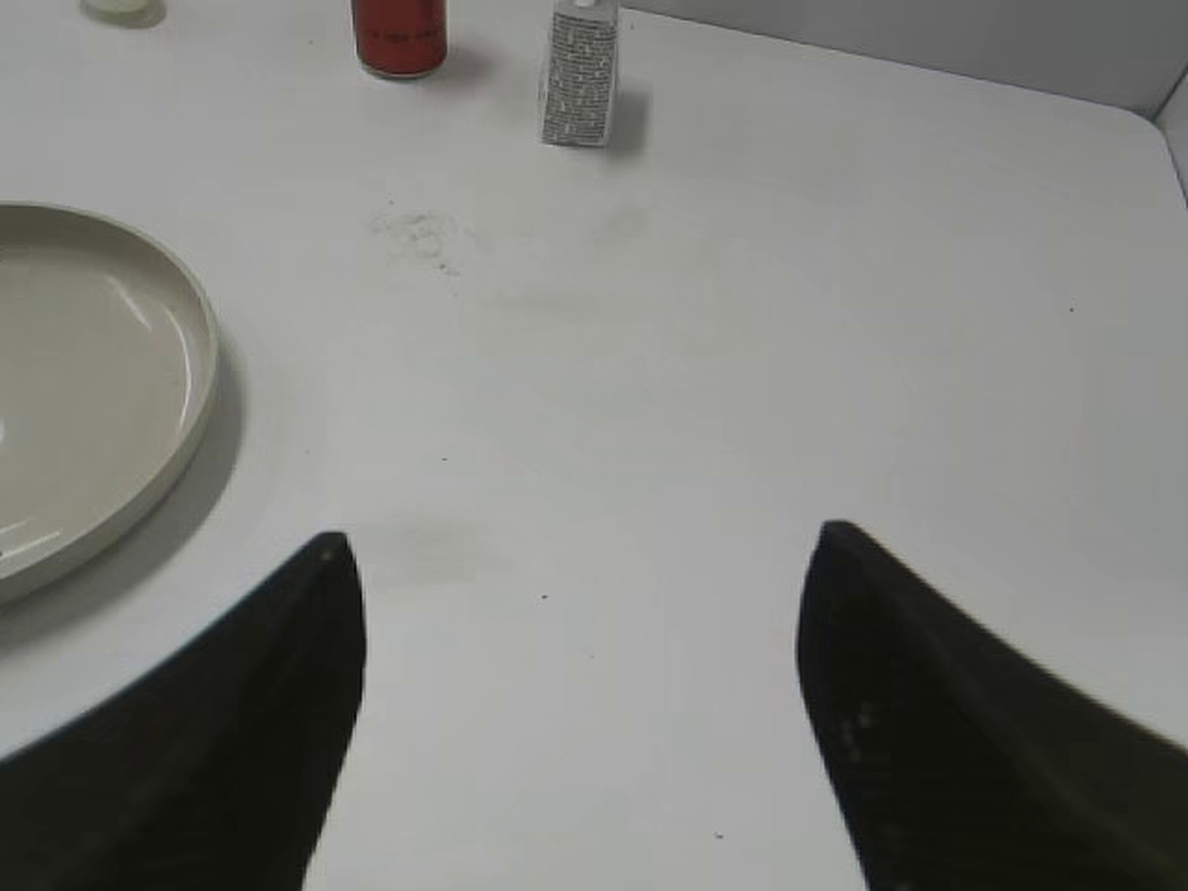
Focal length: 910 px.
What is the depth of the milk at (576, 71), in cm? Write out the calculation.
Actual size ≈ 4.1 cm
Opposite edges: (545, 68), (617, 77)
Apparent size = √((617 − 545)² + (77 − 68)²) = 73 px
Distance = focal length × actual size / apparent size = 910 × 4.1 / 73 = 51.1 cm
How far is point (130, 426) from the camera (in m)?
0.393
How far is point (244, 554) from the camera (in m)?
0.372
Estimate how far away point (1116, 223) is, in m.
0.515
